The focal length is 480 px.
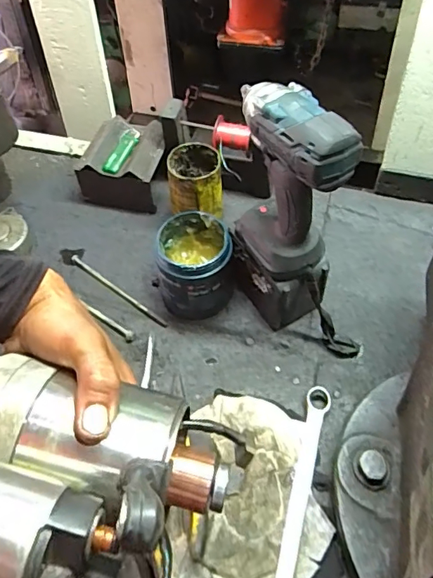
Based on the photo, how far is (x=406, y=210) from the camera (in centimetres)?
71.8

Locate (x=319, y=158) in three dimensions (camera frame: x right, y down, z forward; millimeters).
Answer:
(85, -109, 377)

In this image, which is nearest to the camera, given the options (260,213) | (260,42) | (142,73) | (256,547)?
(256,547)

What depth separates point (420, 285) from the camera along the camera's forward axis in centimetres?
65.4

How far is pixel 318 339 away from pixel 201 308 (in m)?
0.145

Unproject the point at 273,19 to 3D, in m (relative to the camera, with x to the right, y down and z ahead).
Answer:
(0.114, -0.529, 0.834)

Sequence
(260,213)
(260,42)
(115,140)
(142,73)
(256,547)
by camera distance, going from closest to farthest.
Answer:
(256,547), (260,213), (115,140), (260,42), (142,73)

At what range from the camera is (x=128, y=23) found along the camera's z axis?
1.039 metres

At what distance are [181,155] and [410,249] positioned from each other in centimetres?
35.2

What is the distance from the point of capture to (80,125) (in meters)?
0.993

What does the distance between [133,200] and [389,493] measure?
18.82 inches

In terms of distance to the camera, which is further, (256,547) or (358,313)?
(358,313)

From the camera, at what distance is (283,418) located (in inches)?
21.85

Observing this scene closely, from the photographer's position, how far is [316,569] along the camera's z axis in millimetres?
482

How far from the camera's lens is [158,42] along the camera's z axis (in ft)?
3.463

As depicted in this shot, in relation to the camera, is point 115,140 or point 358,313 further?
point 115,140

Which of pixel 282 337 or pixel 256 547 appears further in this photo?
pixel 282 337

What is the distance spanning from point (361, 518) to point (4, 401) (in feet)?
1.064

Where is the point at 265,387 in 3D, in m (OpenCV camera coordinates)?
(0.054, 0.098, 0.582)

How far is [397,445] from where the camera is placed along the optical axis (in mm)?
506

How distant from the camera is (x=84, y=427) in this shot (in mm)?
292

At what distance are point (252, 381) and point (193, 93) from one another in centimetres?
113.0

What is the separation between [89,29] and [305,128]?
609 mm
